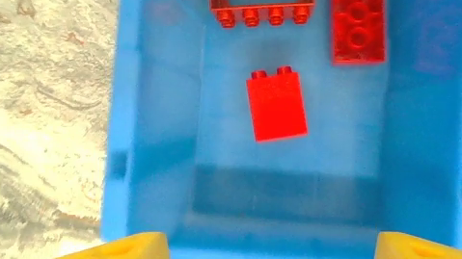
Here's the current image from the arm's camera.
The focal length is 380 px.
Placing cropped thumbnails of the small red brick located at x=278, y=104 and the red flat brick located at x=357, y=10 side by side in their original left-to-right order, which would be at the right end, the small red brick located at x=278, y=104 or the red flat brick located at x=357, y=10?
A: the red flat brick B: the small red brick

A

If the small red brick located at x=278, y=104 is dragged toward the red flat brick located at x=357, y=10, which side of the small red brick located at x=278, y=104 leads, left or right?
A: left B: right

B

